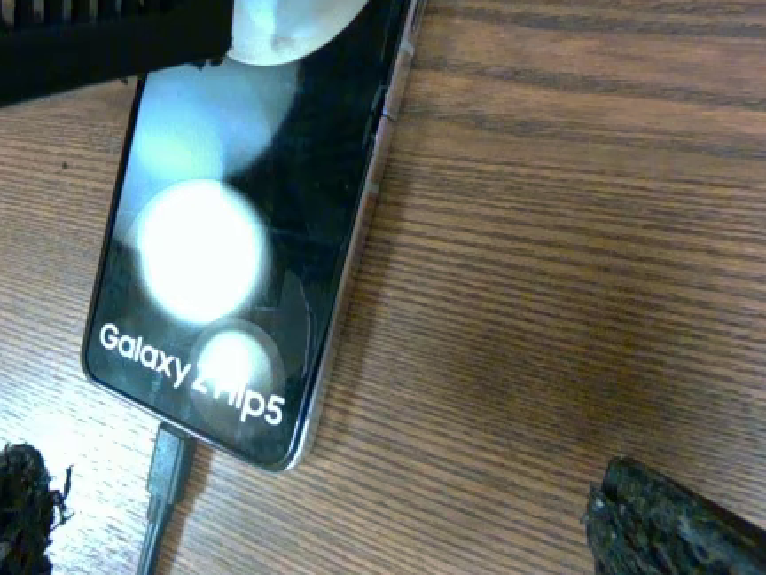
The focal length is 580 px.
(1) which way to nudge the arm for the phone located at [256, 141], left or right
Solution: left
(2) How much further along its pointing direction must the tool tip go to reach the level of the phone? No need to be exact. Spell it out.
Solution: six centimetres
(3) tell me up or down in the wrist image to point at the phone
Solution: up
